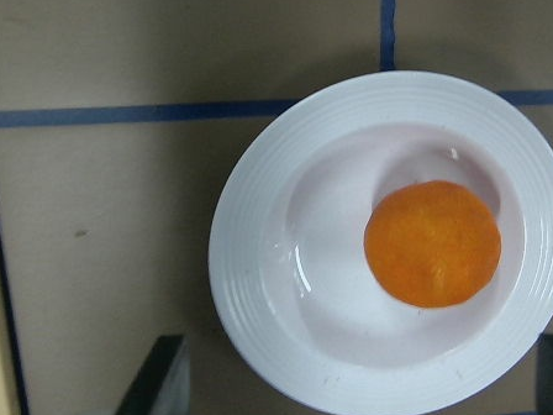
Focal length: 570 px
the orange at <430, 237> left or right of hand	right
gripper lateral delta to the plate at <306, 314>	left by 0.6 in
measured depth of the plate at <306, 314>	14.3 in
